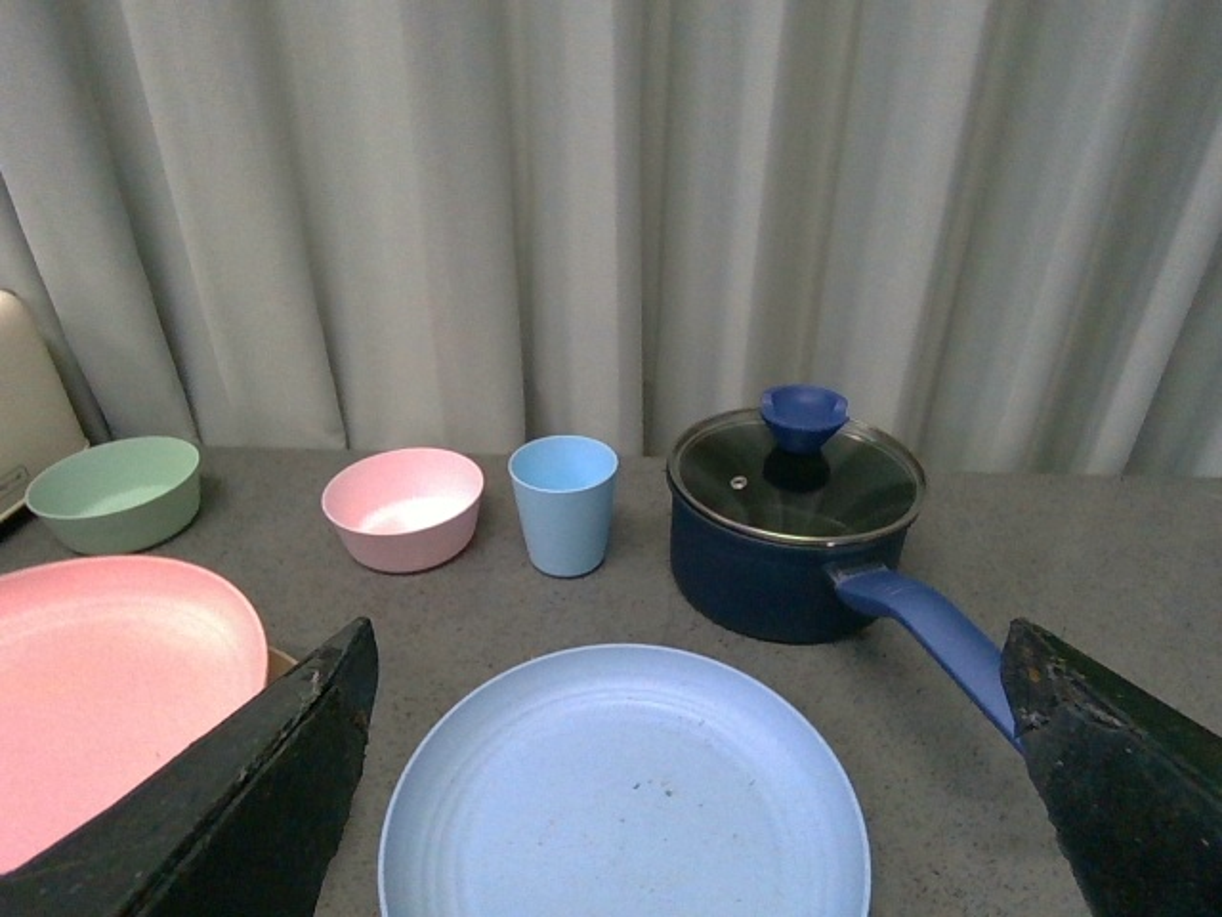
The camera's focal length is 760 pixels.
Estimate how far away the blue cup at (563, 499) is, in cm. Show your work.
Actual size: about 10.5 cm
Edges: (563, 436), (563, 575)
Apparent size = 575 - 436 = 139 px
Distance = focal length * actual size / apparent size = 760 * 10.5 / 139 = 57.4 cm
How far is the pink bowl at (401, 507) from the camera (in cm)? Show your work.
Actual size: about 11.5 cm
Edges: (323, 510), (478, 510)
Apparent size = 478 - 323 = 155 px
Distance = focal length * actual size / apparent size = 760 * 11.5 / 155 = 56.4 cm
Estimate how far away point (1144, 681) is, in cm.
47.9
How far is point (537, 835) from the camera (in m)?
0.376
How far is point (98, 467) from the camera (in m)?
0.630
